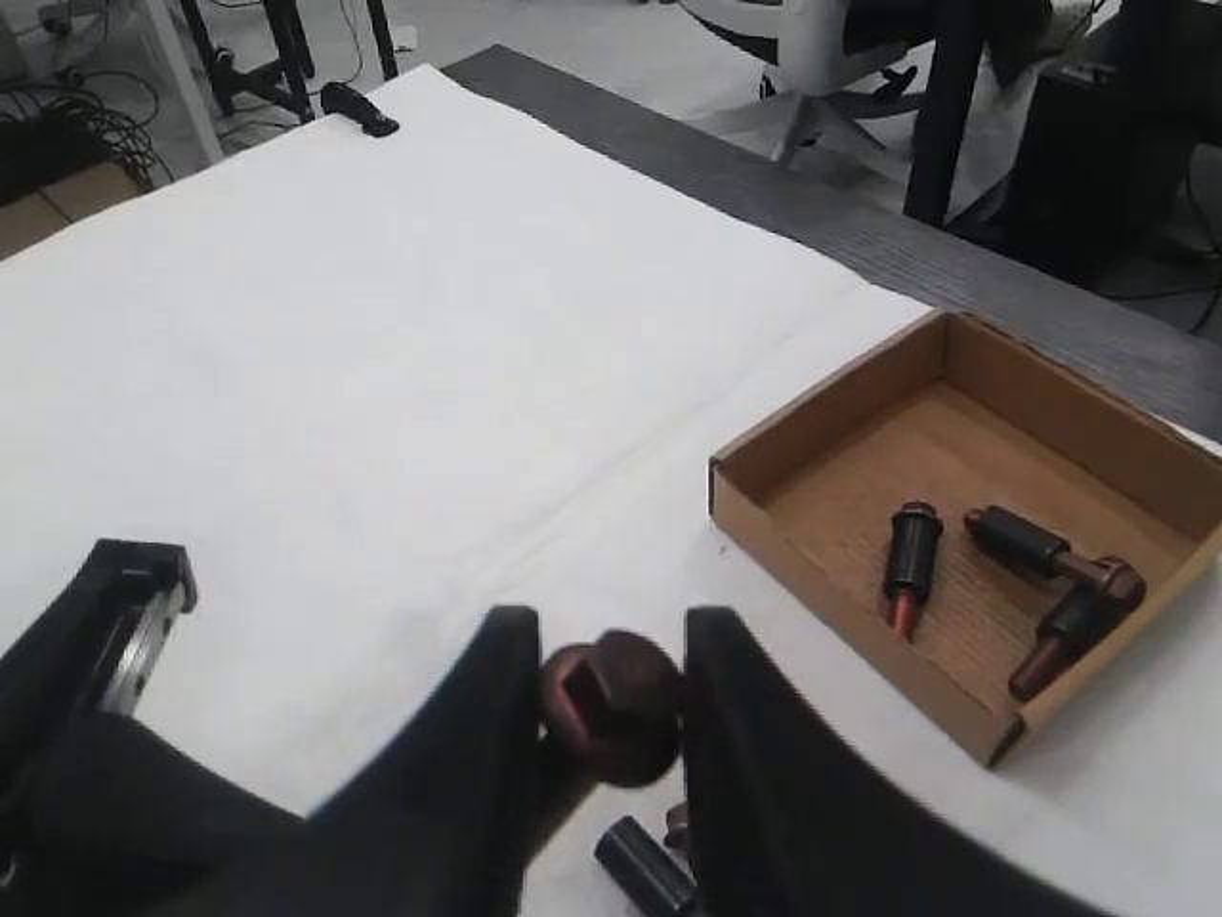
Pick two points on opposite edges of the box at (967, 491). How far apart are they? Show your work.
Real span ≈ 15.6 cm
Edge pixels: (837, 372), (1131, 641)
Span in pixels = √((1131 − 837)² + (641 − 372)²) = 398 px
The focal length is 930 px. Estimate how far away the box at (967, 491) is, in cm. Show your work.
Depth = focal length × real span / span in pixels = 930 × 15.6 / 398 = 36.5 cm
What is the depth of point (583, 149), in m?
0.647
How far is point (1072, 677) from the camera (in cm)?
31.4
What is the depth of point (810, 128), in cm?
187.6
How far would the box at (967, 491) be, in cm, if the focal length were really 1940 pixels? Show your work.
Depth = focal length × real span / span in pixels = 1940 × 15.6 / 398 = 76.0 cm
